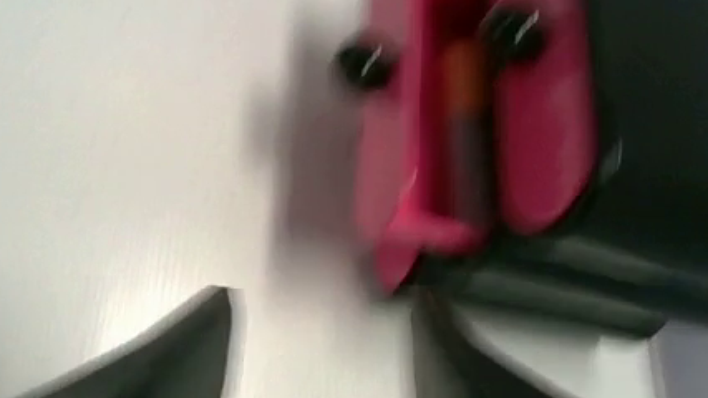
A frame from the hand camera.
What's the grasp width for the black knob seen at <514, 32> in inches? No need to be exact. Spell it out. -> One inch
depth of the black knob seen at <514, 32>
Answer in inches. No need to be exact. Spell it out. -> Twelve inches
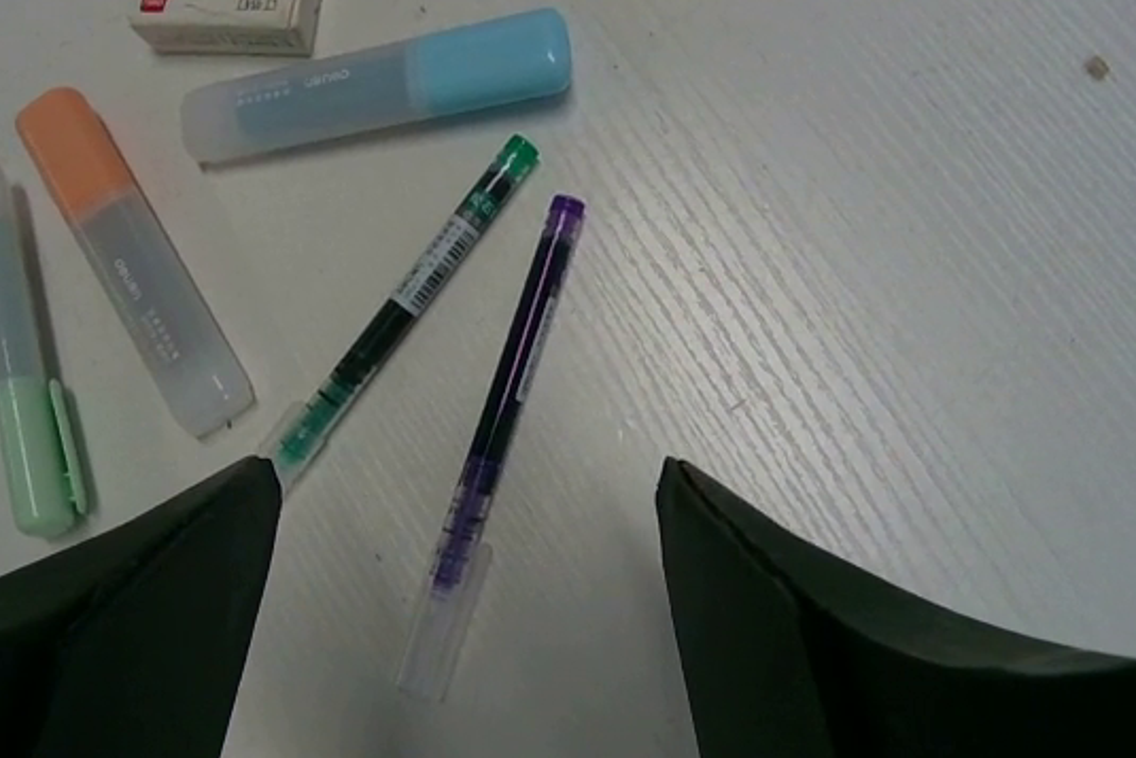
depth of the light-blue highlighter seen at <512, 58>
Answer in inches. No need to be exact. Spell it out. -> Nine inches
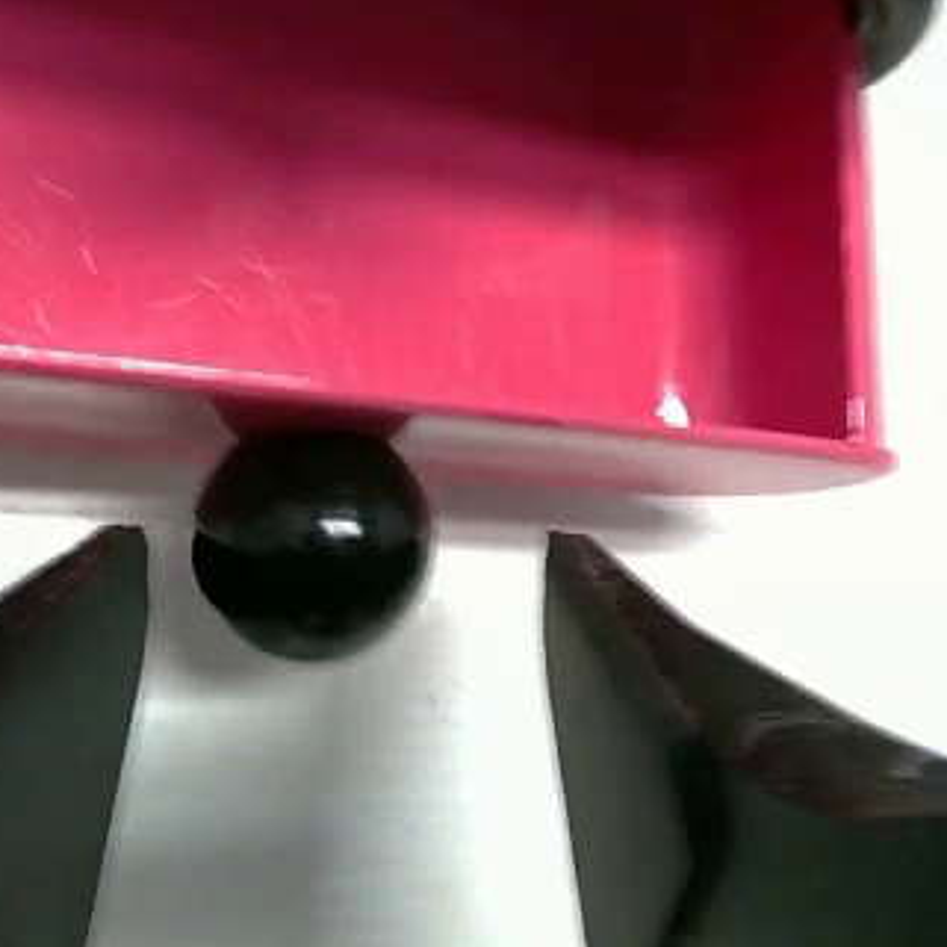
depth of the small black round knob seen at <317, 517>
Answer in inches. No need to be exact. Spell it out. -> Five inches
